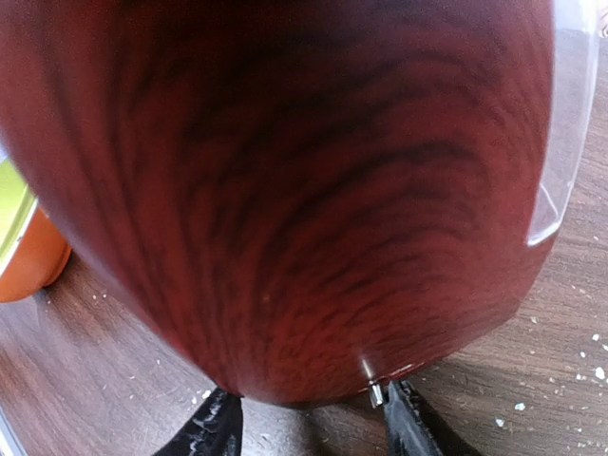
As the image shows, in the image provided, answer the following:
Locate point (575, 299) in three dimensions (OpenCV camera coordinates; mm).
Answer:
(114, 32, 102)

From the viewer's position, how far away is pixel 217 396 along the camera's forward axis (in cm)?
8.0

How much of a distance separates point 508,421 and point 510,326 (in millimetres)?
38

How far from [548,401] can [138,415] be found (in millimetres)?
181

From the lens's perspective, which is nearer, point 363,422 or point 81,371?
point 363,422

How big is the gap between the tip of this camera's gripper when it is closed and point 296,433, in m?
0.03

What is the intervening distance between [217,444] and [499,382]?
0.330 feet

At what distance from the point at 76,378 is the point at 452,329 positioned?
19.7 cm

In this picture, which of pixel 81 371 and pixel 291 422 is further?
pixel 81 371

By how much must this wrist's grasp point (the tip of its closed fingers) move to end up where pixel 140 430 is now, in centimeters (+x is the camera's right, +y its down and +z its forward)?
(-8.3, 4.5, 2.8)

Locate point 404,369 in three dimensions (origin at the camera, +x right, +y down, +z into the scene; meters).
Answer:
(0.032, 0.048, 0.098)

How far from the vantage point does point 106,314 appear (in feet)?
0.52

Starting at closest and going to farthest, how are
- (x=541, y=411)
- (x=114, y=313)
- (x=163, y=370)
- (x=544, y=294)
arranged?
(x=541, y=411) < (x=544, y=294) < (x=163, y=370) < (x=114, y=313)

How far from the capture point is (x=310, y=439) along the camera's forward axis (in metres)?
0.11

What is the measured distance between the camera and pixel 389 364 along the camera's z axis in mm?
88

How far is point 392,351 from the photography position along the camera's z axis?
8.0 cm

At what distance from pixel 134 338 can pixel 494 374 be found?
16.9cm

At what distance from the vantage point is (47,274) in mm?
162

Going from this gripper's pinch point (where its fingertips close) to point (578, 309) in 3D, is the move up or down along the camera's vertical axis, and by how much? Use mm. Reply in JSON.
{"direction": "up", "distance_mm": 19}

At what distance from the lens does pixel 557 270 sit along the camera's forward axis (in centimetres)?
11.1

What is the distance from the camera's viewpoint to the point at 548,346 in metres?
0.10

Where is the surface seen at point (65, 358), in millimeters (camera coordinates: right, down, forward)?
(-152, 83, 150)

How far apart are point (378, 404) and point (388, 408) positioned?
0.01 metres

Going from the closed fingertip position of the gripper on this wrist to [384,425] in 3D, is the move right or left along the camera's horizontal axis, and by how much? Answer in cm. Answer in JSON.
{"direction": "right", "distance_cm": 2.7}

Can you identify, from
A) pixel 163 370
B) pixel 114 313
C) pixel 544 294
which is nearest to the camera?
pixel 544 294

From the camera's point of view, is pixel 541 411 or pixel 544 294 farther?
pixel 544 294

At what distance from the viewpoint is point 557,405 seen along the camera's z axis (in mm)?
85
